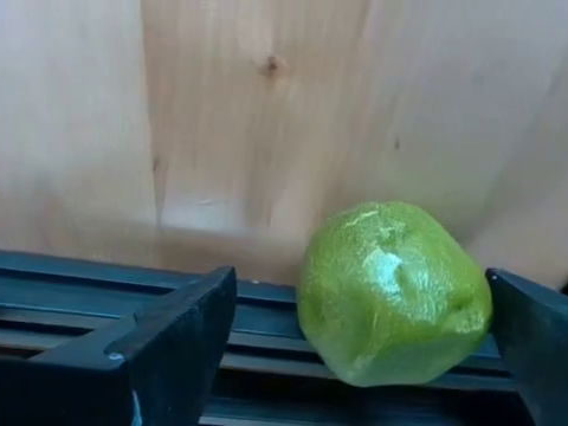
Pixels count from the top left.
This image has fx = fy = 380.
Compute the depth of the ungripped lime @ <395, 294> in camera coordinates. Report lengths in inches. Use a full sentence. Measured from the camera, the ungripped lime @ <395, 294> is 3.4 inches away.
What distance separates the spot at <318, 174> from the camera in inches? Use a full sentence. The z-distance from the camera to the spot at <318, 174> is 4.6 inches.
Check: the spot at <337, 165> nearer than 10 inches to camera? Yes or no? Yes
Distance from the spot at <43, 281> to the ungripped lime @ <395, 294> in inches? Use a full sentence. From the ungripped lime @ <395, 294> to the spot at <43, 281> it is 4.3 inches.
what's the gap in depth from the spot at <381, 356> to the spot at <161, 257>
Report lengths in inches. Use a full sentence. The depth gap between the spot at <381, 356> and the farther spot at <161, 257> is 2.0 inches.
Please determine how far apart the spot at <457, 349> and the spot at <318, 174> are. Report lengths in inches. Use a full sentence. The actual distance between the spot at <457, 349> and the spot at <318, 174> is close to 2.4 inches.
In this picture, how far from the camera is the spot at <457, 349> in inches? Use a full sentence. From the look of it, the spot at <457, 349> is 3.6 inches from the camera.
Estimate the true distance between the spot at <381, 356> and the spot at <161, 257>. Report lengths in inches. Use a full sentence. A string stretched from the spot at <381, 356> to the spot at <161, 257> would measure 3.4 inches.
